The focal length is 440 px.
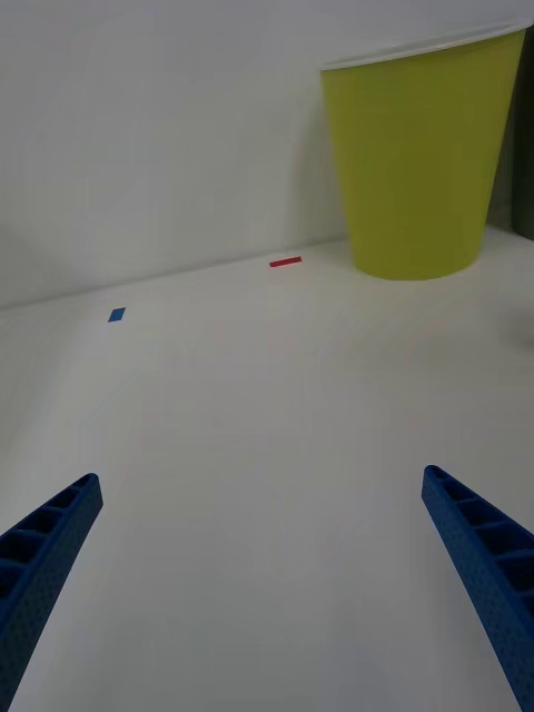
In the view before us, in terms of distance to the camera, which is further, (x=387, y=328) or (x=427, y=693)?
(x=387, y=328)

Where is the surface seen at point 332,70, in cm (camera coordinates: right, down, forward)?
(6.5, -27.8, 41.9)

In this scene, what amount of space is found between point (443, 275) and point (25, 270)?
0.595 meters

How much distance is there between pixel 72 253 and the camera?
25.53 inches

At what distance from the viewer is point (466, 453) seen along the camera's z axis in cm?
30.2

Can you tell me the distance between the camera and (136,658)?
0.776 feet

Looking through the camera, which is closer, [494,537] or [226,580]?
[494,537]

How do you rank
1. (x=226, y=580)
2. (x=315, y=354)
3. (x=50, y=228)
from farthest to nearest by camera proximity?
(x=50, y=228) → (x=315, y=354) → (x=226, y=580)

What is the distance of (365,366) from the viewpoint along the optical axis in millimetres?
403

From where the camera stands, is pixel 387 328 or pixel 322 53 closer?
pixel 387 328

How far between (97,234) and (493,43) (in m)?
0.519

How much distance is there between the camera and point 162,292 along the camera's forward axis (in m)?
0.630

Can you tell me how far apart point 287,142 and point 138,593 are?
0.533 meters

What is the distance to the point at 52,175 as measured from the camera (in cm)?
58.2

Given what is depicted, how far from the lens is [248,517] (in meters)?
0.296

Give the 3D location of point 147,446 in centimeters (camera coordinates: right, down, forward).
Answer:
(-10.1, 7.5, 37.2)

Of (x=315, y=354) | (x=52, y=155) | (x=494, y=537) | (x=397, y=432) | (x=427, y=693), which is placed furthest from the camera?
(x=52, y=155)

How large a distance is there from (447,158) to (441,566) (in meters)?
0.372

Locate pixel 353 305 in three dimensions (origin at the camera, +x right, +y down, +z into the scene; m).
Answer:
(0.100, -0.060, 0.496)

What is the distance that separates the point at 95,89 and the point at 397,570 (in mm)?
596

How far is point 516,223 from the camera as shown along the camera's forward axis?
1.858 ft

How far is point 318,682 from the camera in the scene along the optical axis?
0.211 m
